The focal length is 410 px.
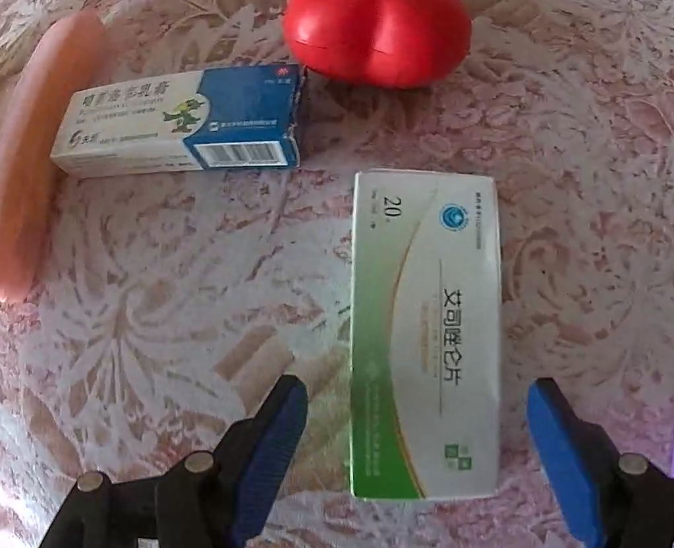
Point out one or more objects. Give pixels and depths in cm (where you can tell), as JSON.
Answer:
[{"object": "red heart-shaped case", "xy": [377, 25], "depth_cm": 14.1}, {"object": "blue-and-white ointment box", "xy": [182, 124], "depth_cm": 15.7}, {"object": "pink tube", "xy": [27, 160]}, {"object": "green-and-white medicine box", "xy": [427, 332]}]

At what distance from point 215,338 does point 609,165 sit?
0.663 feet

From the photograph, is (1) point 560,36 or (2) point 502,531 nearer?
(2) point 502,531

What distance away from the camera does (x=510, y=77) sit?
176 mm

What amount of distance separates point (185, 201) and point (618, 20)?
28.4 centimetres

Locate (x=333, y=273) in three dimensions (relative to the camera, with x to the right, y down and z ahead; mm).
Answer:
(-1, 0, 165)

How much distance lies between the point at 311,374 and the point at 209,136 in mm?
104

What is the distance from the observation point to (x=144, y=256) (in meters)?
0.17

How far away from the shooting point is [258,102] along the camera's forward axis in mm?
155

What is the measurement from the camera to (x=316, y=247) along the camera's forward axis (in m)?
0.17

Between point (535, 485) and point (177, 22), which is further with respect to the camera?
point (177, 22)

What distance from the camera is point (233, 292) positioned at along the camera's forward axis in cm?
16.7

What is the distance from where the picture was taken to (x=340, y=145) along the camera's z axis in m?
0.17

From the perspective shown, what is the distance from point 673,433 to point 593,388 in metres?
0.06

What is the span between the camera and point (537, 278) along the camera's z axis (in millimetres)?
157

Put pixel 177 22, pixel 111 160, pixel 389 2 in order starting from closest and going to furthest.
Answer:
pixel 389 2
pixel 111 160
pixel 177 22

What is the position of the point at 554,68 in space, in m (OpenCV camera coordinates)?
(0.111, -0.113, 0.176)

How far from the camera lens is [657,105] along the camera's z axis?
16.8 centimetres
